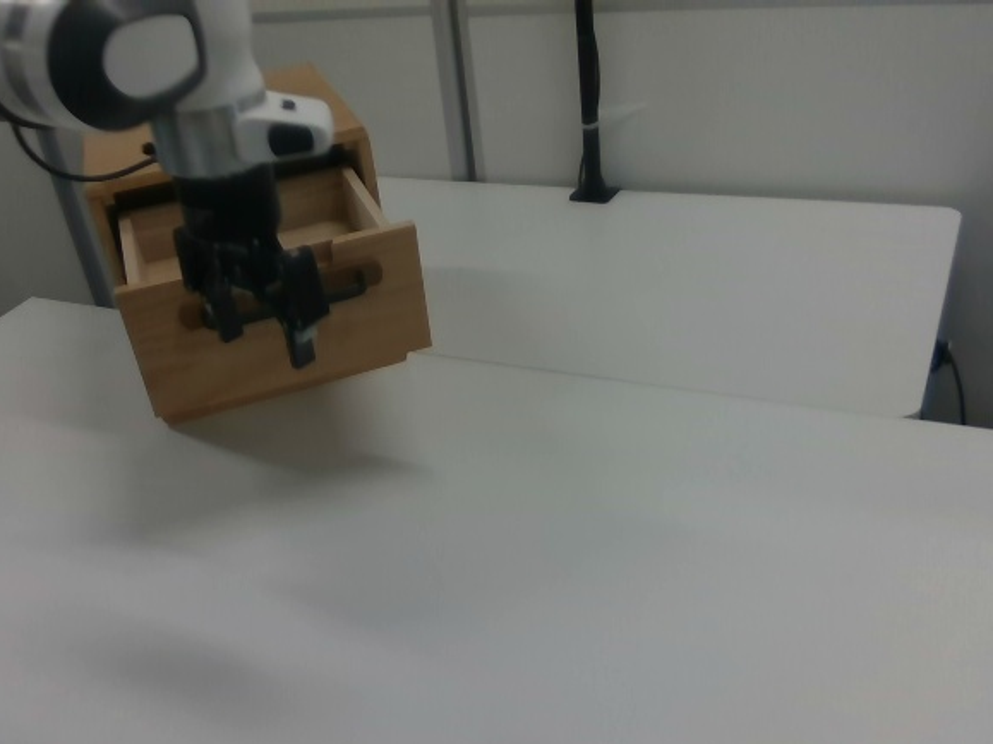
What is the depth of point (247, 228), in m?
0.778
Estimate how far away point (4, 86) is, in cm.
65.7
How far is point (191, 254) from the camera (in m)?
0.858
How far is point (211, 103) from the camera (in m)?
0.722
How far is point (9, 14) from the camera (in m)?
0.637
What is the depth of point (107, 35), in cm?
62.3
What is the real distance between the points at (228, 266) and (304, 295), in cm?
7.9
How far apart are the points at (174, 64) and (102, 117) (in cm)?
5.7
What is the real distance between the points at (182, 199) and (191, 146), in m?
0.055
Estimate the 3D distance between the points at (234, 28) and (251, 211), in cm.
13.0
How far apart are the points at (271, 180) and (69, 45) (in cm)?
19.6
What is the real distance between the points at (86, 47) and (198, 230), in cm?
18.3
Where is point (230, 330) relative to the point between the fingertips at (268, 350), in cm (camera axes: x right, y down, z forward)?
-3.6, -1.9, 1.9
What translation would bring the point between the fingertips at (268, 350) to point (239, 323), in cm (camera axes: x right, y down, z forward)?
-2.9, -2.5, 2.4
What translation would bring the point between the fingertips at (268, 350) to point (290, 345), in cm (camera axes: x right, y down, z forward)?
2.6, -0.1, -4.7
